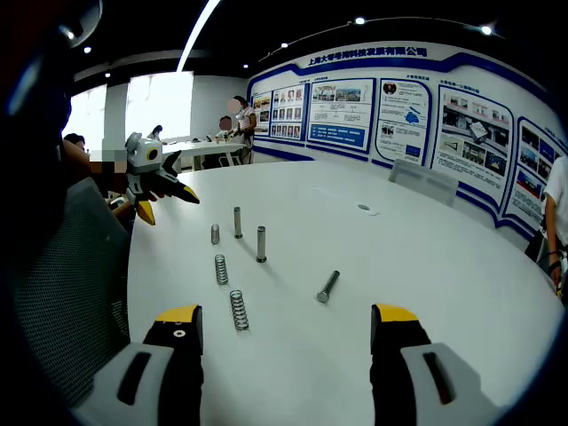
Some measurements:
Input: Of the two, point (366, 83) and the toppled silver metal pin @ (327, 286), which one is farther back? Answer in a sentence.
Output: Of point (366, 83) and the toppled silver metal pin @ (327, 286), the more distant from the viewpoint is point (366, 83).
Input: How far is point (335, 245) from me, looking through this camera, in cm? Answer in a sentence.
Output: Point (335, 245) appears at a camera distance of 34.6 centimetres.
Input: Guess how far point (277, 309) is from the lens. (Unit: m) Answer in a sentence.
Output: Seen from the camera, point (277, 309) lies at a depth of 0.209 metres.
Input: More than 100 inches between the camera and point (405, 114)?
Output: no
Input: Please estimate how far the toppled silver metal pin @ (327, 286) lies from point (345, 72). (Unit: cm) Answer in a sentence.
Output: The real-world distance between the toppled silver metal pin @ (327, 286) and point (345, 72) is approximately 281.3 centimetres.
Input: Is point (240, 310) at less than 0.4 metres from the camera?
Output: yes
